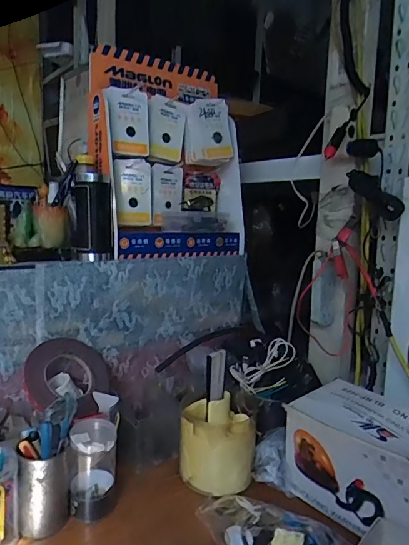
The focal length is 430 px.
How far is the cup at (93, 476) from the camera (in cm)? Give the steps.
Endpoints: (93, 418), (93, 522)
Real size ~ 14.9 cm
Size in pixels = 522 - 418 = 104 px
Depth = focal length * real size / size in pixels = 430 * 14.9 / 104 = 61.6 cm
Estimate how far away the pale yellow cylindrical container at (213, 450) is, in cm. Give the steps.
Endpoints: (225, 391), (225, 495)
Real size ~ 17.2 cm
Size in pixels = 495 - 391 = 104 px
Depth = focal length * real size / size in pixels = 430 * 17.2 / 104 = 71.1 cm
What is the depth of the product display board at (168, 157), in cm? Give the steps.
Endpoints: (147, 55), (147, 258)
Real size ~ 42.8 cm
Size in pixels = 258 - 55 = 203 px
Depth = focal length * real size / size in pixels = 430 * 42.8 / 203 = 90.7 cm
